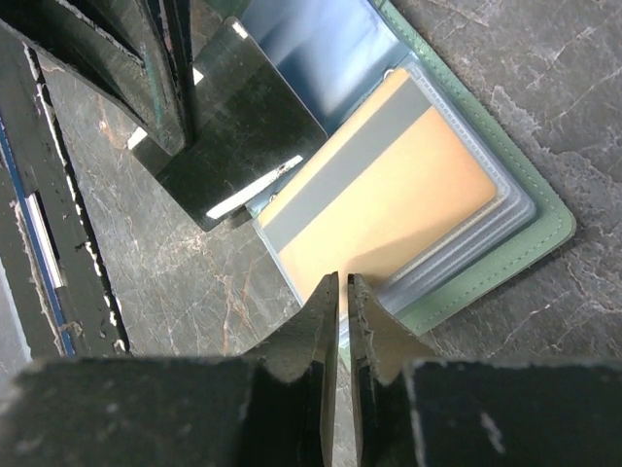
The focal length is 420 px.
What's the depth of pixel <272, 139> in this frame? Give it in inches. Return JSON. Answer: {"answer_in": 6.6}
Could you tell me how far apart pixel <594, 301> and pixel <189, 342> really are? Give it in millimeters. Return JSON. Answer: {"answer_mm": 197}
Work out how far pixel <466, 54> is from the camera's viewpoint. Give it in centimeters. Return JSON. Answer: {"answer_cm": 14.0}
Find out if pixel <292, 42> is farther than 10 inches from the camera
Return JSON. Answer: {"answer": false}
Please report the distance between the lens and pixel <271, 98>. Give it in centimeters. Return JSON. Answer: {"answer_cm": 16.3}
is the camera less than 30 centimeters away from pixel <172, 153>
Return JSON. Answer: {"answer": true}
